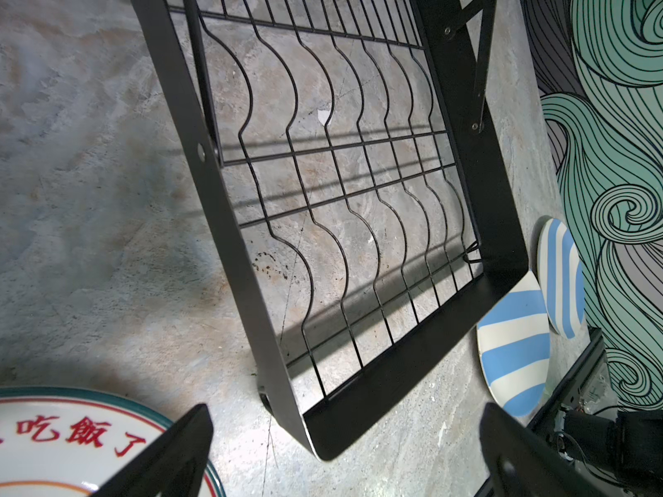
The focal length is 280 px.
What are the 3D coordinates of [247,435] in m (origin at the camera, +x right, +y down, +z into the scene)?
(-0.054, 0.114, 0.183)

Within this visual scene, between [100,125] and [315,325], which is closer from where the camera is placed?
[100,125]

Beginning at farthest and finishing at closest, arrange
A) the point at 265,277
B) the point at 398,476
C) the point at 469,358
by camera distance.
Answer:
the point at 469,358
the point at 398,476
the point at 265,277

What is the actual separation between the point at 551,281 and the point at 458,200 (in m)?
0.282

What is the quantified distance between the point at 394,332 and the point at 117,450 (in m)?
0.199

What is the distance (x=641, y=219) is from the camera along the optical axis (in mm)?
512

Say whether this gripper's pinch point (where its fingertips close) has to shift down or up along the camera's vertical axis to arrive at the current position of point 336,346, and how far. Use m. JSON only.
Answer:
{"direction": "down", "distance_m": 0.022}

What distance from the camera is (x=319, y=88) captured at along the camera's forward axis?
23.9 centimetres

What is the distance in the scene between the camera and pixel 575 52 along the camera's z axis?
551 mm

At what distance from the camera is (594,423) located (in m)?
0.360

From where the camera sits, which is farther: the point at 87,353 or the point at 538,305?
the point at 538,305

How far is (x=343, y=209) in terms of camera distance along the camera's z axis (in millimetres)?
238

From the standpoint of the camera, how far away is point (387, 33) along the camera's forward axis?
0.295 metres

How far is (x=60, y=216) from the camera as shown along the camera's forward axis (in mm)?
151

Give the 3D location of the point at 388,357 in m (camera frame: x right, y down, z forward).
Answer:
(0.048, 0.087, 0.232)

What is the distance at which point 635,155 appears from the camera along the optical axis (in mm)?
506

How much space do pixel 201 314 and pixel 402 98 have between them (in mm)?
271

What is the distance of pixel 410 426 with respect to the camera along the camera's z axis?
0.255m

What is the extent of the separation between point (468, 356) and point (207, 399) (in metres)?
0.277

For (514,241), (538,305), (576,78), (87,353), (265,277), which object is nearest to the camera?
(87,353)

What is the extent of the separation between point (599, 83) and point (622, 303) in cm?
42.4

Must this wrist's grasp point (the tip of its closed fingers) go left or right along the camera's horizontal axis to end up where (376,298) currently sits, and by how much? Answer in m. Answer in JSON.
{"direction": "right", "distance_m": 0.036}

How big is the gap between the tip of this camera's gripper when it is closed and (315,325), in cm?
12.1

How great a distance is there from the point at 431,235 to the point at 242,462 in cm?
24.7

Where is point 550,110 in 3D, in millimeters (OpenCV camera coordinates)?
(486, -286, 596)

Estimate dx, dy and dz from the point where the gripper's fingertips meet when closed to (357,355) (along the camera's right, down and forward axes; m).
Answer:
(0.017, 0.032, 0.137)

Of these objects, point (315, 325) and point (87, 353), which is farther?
point (315, 325)
